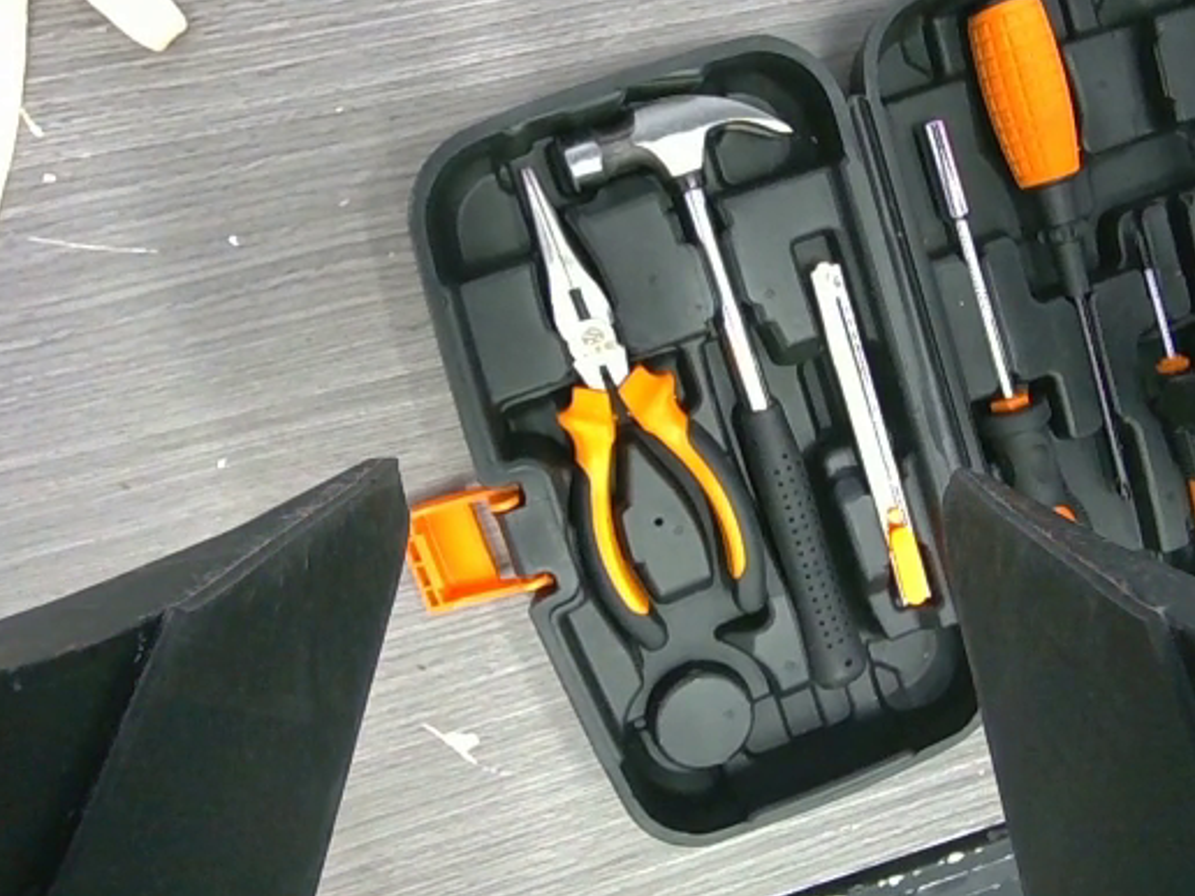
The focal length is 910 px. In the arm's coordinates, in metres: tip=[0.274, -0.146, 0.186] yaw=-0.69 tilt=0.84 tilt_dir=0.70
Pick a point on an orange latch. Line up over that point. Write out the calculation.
Orange latch: pixel (450, 559)
Where the gripper would land: (586, 402)
Error right in the picture ≈ -0.044 m
Error up in the picture ≈ -0.055 m
Picture right, in the arm's axes = (cos(yaw), sin(yaw)) = (cos(-0.69), sin(-0.69)) = (0.771, -0.637)
Picture up, in the arm's axes = (-sin(yaw), cos(yaw)) = (0.637, 0.771)
Move = error right · picture right + error up · picture up = -0.044 · (0.771, -0.637) + (-0.055) · (0.637, 0.771) = (-0.069, -0.014) m
New position = tip + move = (0.274, -0.146) + (-0.069, -0.014) = (0.205, -0.160) m
Length of the move = √((-0.069)² + (-0.014)²) = 0.070 m
Lined up already (within 0.02 m)? 0.070 ≥ 0.02, so no
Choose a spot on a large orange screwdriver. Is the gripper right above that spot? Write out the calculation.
Large orange screwdriver: pixel (1017, 56)
Where the gripper would land: (586, 402)
Error right in the picture ≈ 0.142 m
Error up in the picture ≈ 0.115 m
Picture right, in the arm's axes = (cos(yaw), sin(yaw)) = (cos(-0.69), sin(-0.69)) = (0.771, -0.637)
Picture up, in the arm's axes = (-sin(yaw), cos(yaw)) = (0.637, 0.771)
Move = error right · picture right + error up · picture up = 0.142 · (0.771, -0.637) + 0.115 · (0.637, 0.771) = (0.183, -0.002) m
New position = tip + move = (0.274, -0.146) + (0.183, -0.002) = (0.457, -0.148) m
Length of the move = √(0.183² + (-0.002)²) = 0.183 m
Lined up (within 0.02 m)? 0.183 ≥ 0.02, so no
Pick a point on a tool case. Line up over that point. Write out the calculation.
Tool case: pixel (714, 735)
Where the gripper would land: (586, 402)
Error right in the picture ≈ 0.047 m
Error up in the picture ≈ -0.120 m
Picture right, in the arm's axes = (cos(yaw), sin(yaw)) = (cos(-0.69), sin(-0.69)) = (0.771, -0.637)
Picture up, in the arm's axes = (-sin(yaw), cos(yaw)) = (0.637, 0.771)
Move = error right · picture right + error up · picture up = 0.047 · (0.771, -0.637) + (-0.120) · (0.637, 0.771) = (-0.040, -0.122) m
New position = tip + move = (0.274, -0.146) + (-0.040, -0.122) = (0.234, -0.268) m
Length of the move = √((-0.040)² + (-0.122)²) = 0.128 m
Lined up already (within 0.02 m)? 0.128 ≥ 0.02, so no
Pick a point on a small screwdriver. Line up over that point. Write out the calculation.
Small screwdriver: pixel (1017, 422)
Where the gripper would land: (586, 402)
Error right in the picture ≈ 0.148 m
Error up in the picture ≈ -0.008 m
Picture right, in the arm's axes = (cos(yaw), sin(yaw)) = (cos(-0.69), sin(-0.69)) = (0.771, -0.637)
Picture up, in the arm's axes = (-sin(yaw), cos(yaw)) = (0.637, 0.771)
Move = error right · picture right + error up · picture up = 0.148 · (0.771, -0.637) + (-0.008) · (0.637, 0.771) = (0.109, -0.100) m
New position = tip + move = (0.274, -0.146) + (0.109, -0.100) = (0.383, -0.246) m
Length of the move = √(0.109² + (-0.100)²) = 0.148 m
Lined up already (within 0.02 m)? 0.148 ≥ 0.02, so no
